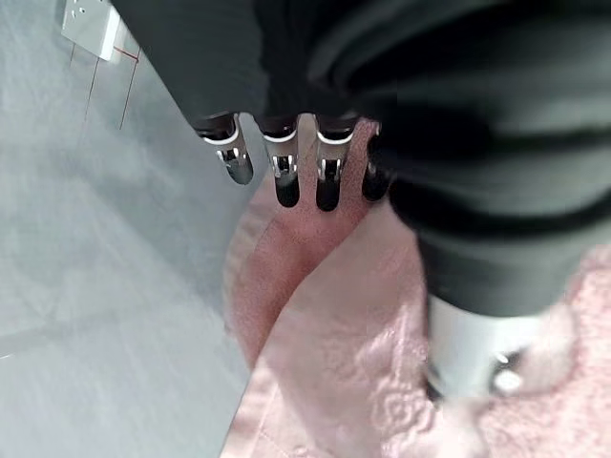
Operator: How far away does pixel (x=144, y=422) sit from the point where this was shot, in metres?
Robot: 0.348
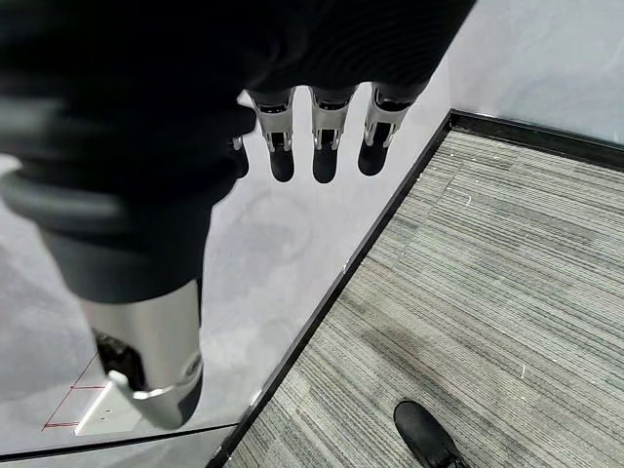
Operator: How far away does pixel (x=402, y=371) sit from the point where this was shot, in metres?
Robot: 0.617
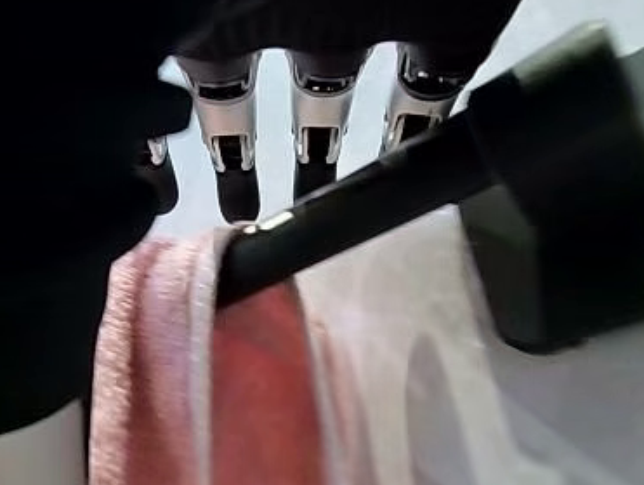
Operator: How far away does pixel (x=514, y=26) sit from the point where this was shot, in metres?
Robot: 0.235
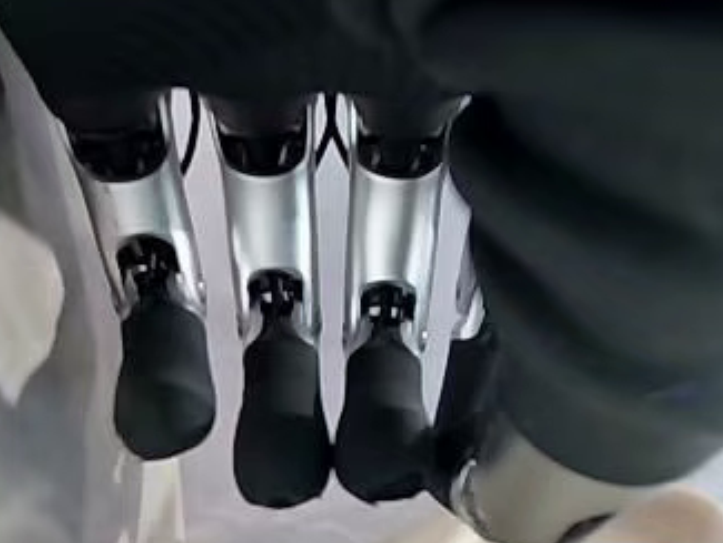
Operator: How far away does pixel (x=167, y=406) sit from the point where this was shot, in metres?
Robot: 0.113
